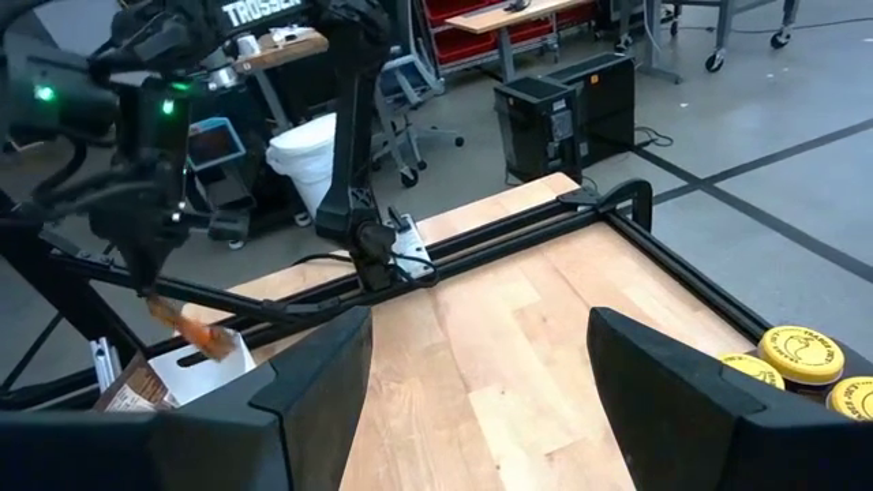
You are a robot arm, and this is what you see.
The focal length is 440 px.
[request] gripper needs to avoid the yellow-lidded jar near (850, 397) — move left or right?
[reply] left
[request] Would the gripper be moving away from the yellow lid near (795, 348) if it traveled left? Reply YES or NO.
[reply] YES
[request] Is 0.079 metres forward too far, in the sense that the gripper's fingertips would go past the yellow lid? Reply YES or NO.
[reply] NO
